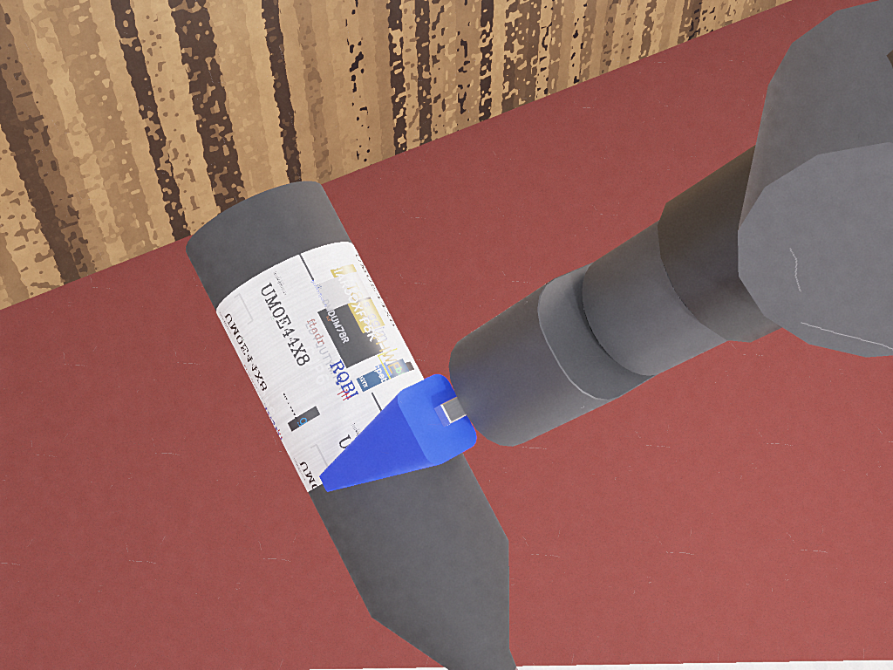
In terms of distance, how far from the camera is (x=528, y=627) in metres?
1.620

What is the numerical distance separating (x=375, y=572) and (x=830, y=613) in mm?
1357

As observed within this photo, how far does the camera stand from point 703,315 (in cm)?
34.6

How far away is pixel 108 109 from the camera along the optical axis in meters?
2.020

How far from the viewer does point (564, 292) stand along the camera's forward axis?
15.30 inches

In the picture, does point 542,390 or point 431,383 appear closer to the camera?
point 542,390

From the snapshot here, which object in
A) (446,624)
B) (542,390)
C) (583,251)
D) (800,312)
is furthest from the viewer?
(583,251)

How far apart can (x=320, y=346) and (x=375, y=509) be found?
0.297ft

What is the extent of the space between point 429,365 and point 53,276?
0.887m

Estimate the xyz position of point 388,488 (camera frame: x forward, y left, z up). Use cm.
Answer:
(50.9, 3.0, -8.1)

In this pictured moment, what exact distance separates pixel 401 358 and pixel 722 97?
244.6cm

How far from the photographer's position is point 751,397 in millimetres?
1967

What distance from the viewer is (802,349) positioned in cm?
205.9

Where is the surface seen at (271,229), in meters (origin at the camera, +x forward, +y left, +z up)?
(0.524, 0.095, 0.057)

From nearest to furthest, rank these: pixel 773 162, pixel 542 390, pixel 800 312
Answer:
pixel 773 162 < pixel 800 312 < pixel 542 390

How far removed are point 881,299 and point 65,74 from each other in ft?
6.303

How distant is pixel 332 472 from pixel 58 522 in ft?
4.797

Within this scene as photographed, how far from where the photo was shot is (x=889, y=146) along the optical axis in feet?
0.862

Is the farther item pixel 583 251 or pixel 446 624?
pixel 583 251

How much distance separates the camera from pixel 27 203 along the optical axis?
204.5cm

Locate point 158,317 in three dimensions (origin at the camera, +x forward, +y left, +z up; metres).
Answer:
(2.140, 0.637, 0.038)

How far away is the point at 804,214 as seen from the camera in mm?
286

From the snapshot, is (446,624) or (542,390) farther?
(446,624)
